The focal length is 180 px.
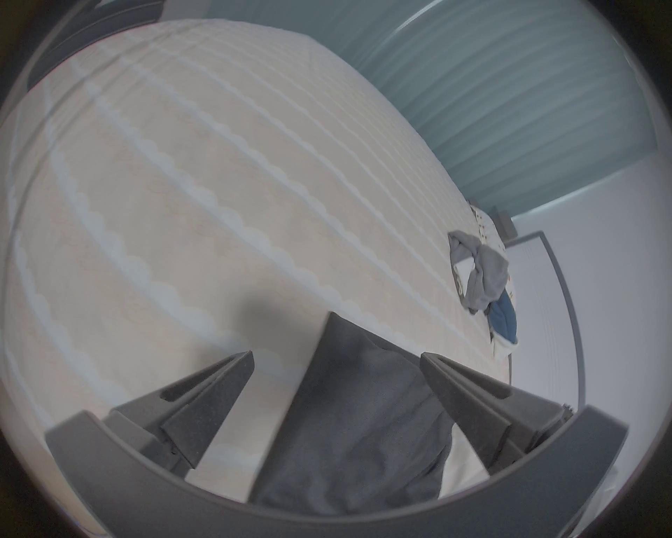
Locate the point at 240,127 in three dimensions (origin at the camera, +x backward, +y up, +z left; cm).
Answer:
(-16.3, 16.5, 11.0)

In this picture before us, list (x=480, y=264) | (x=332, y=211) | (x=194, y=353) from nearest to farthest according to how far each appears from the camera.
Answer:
(x=194, y=353) < (x=332, y=211) < (x=480, y=264)

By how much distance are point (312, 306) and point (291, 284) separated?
0.089ft

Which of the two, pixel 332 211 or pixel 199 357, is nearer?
pixel 199 357

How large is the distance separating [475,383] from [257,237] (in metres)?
0.170

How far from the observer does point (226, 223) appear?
0.441 feet

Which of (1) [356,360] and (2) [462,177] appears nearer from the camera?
(1) [356,360]

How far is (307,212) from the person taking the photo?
18.7 centimetres

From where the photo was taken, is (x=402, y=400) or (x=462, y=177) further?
(x=462, y=177)

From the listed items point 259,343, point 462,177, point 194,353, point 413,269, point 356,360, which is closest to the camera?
point 194,353

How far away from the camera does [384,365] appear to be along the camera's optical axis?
0.175 meters

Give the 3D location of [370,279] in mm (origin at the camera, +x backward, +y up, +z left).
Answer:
(-214, -12, -42)

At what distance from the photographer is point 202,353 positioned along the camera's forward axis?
9.9 cm

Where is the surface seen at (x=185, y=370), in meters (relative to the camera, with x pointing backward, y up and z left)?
(-0.088, -0.066, 0.098)

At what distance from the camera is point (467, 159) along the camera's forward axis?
1040 mm

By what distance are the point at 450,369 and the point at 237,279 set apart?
146mm

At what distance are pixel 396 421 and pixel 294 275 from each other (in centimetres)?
19.8

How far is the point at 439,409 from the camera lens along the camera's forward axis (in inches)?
8.42

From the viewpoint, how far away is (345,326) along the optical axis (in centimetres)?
16.5

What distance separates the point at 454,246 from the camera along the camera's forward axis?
43.7 centimetres

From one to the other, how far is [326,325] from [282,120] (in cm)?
27.2

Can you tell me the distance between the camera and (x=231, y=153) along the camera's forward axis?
0.150 meters

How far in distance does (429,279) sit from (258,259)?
0.948 ft
